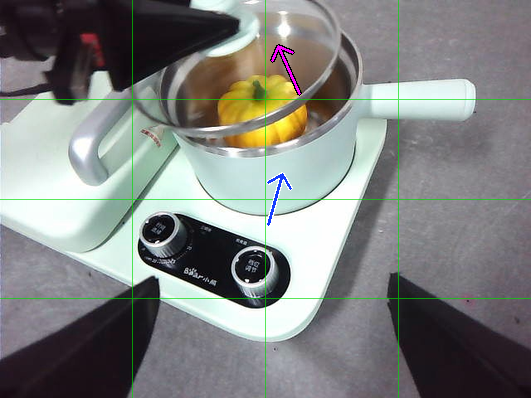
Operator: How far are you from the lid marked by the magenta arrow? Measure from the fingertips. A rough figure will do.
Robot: 26 centimeters
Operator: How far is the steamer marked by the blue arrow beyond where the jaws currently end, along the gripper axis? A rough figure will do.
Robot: 15 centimeters
